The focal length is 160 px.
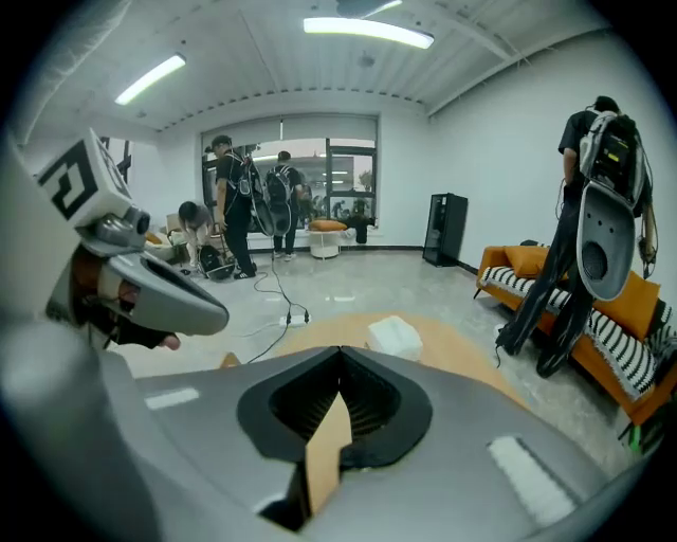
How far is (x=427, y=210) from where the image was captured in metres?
2.641

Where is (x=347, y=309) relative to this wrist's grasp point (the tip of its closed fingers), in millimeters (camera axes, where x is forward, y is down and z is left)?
(1105, 260, -53)

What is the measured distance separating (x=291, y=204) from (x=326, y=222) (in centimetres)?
54.6

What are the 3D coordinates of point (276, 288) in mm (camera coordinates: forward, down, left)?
(1532, 193, 651)

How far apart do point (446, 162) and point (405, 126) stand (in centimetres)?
95.7

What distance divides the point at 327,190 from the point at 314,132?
3.492 ft

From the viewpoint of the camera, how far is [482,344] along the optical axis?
775 millimetres

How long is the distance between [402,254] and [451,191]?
131.5cm

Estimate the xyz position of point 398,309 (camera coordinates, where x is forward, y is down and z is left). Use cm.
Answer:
(119.2, 31.6, -44.4)

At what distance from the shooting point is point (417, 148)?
2250mm

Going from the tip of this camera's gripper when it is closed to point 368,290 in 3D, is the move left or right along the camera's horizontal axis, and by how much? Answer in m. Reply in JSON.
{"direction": "right", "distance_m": 0.265}

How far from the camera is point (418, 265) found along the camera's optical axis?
2.157 m

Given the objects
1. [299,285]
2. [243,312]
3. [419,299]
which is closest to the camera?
[243,312]

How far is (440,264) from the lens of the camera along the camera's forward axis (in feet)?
6.810

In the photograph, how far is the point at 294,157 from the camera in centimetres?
244.6

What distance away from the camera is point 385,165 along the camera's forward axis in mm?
2385

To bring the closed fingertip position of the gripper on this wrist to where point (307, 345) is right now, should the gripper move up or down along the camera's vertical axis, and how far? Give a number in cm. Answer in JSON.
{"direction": "down", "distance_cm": 12.1}

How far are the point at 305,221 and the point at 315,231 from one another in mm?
855

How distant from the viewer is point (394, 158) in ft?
7.661

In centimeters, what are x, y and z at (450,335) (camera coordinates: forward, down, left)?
(34.2, 16.7, -27.5)

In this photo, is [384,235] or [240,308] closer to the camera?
[240,308]

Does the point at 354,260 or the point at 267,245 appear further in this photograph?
the point at 267,245

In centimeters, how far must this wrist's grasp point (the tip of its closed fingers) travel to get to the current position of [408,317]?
38.6

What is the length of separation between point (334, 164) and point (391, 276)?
2225 mm

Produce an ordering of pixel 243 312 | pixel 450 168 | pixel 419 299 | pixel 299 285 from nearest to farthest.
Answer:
pixel 243 312
pixel 419 299
pixel 299 285
pixel 450 168

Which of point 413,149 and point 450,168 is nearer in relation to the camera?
point 450,168

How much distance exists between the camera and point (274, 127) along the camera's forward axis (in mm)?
2148
